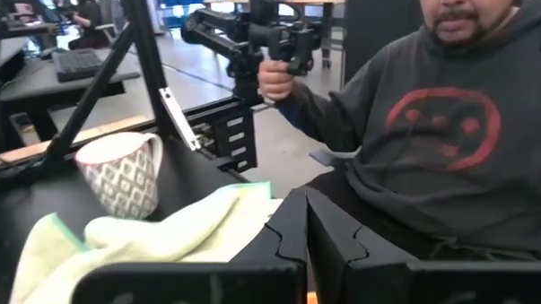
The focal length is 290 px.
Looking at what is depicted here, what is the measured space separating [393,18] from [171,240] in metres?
2.18

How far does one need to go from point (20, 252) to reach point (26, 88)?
25.72 inches

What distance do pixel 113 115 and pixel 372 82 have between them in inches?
27.24

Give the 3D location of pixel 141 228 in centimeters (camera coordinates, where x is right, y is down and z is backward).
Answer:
(-15.1, 8.9, -34.1)

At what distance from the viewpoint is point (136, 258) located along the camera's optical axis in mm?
268

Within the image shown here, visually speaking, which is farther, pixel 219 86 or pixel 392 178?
pixel 219 86

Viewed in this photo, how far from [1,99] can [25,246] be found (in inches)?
24.97

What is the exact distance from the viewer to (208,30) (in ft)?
2.68

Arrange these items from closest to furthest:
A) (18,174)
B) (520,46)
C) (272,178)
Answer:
(18,174) → (520,46) → (272,178)

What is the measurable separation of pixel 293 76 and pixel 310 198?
0.64 m

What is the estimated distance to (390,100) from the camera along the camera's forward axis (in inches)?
29.13

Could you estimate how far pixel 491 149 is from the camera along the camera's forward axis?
1.922ft

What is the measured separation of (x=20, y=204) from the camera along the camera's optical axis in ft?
1.50

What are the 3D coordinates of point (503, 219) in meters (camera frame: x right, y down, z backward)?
(0.489, 0.141, -0.588)

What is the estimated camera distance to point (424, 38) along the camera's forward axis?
0.66 m

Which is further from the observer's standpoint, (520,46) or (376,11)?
(376,11)

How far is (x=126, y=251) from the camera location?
263 millimetres

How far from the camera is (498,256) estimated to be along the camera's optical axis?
589mm

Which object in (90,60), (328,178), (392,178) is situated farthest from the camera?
(90,60)

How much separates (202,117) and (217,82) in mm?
3074

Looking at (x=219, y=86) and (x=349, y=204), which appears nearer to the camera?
(x=349, y=204)

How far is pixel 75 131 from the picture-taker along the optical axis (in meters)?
0.56

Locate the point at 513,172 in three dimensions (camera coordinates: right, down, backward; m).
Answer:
(0.489, 0.042, -0.564)
